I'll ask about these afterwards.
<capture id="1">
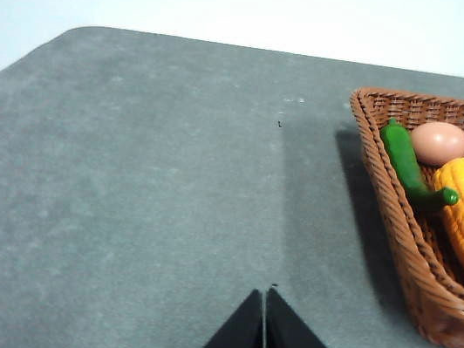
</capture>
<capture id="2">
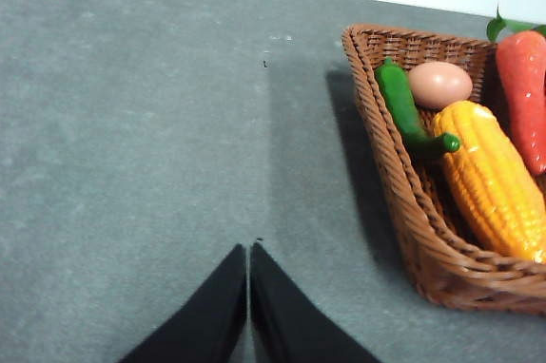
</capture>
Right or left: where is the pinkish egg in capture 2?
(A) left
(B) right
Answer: (B)
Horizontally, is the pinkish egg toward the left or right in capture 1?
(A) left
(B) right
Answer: (B)
